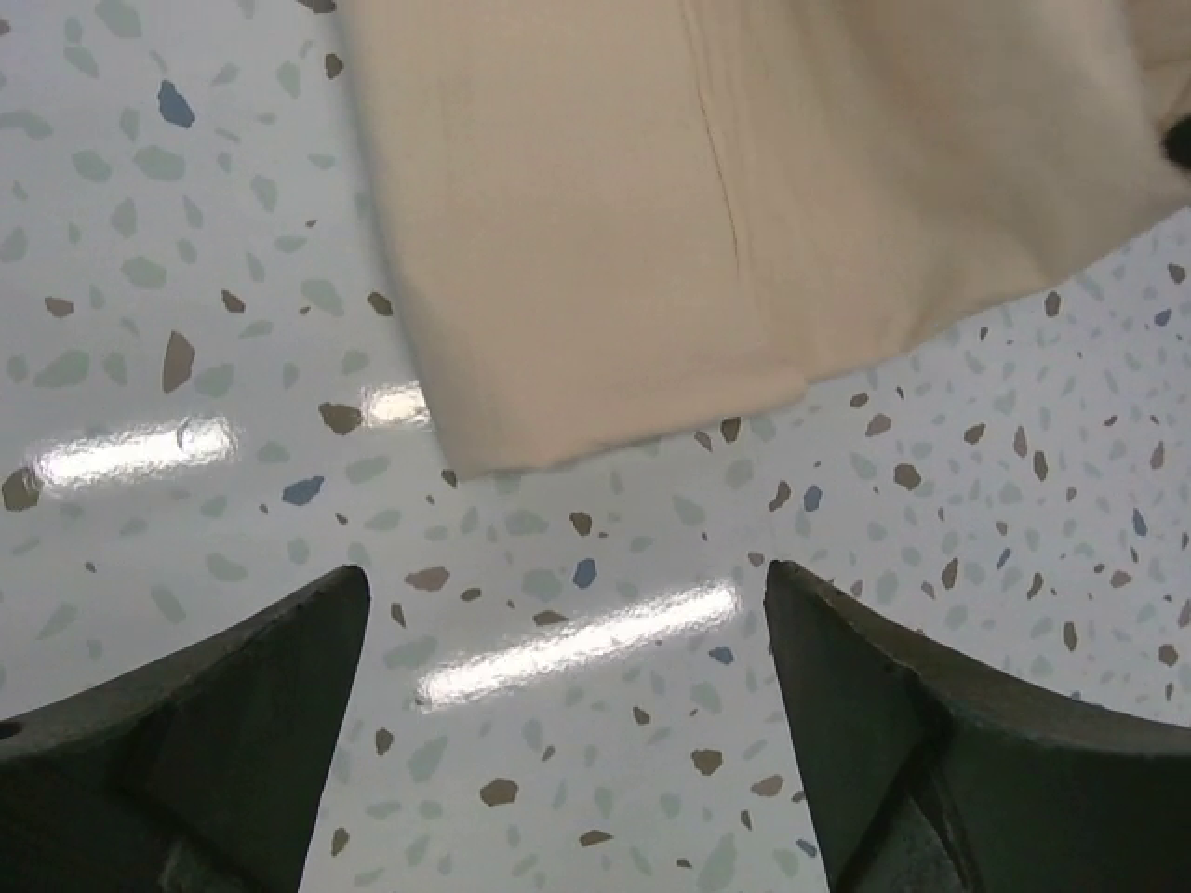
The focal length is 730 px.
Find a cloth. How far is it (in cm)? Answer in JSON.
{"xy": [667, 213], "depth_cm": 36.8}
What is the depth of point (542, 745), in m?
0.371
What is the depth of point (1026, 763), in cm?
6.0
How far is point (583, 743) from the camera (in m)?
0.378
